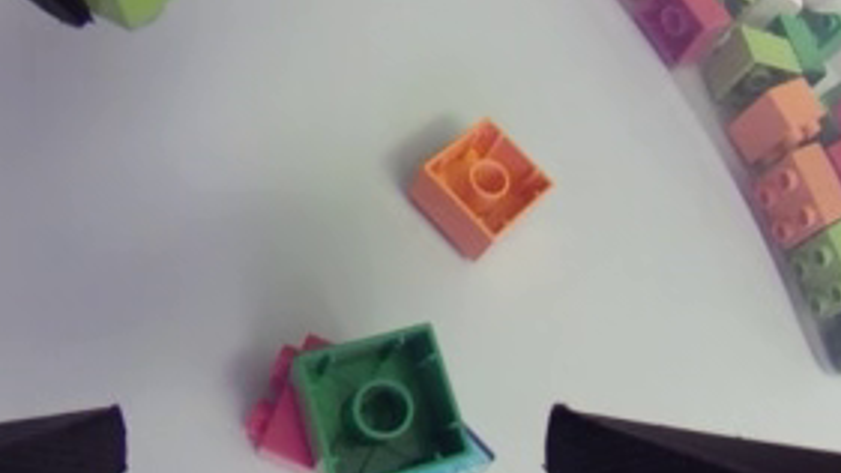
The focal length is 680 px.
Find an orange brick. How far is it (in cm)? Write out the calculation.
Position in the image: (480, 181)
Edge pixels: (441, 152), (513, 224)
Span in the image = √((513 − 441)² + (224 − 152)²) = 102 px
Physical span ≈ 3.2 cm
Distance = focal length × physical span ÷ span in the image = 680 × 3.2 ÷ 102 = 21.3 cm
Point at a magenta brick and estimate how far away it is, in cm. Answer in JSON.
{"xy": [680, 10], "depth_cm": 24.4}
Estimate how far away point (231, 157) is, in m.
0.221
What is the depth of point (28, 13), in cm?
23.3
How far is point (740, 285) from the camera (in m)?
0.232
